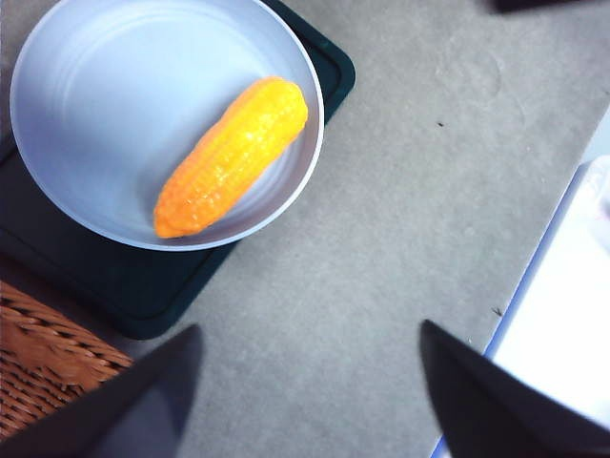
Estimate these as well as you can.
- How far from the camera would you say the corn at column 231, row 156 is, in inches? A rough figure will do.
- About 11 in from the camera.
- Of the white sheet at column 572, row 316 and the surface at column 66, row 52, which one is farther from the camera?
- The white sheet at column 572, row 316 sits farther back.
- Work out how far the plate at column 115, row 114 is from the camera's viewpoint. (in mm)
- The plate at column 115, row 114 sits about 307 mm away.
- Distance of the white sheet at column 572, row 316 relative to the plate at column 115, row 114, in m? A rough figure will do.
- I get 0.39 m.
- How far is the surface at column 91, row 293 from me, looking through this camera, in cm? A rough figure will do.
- Close to 28 cm.
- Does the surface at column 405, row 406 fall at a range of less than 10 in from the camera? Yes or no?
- no
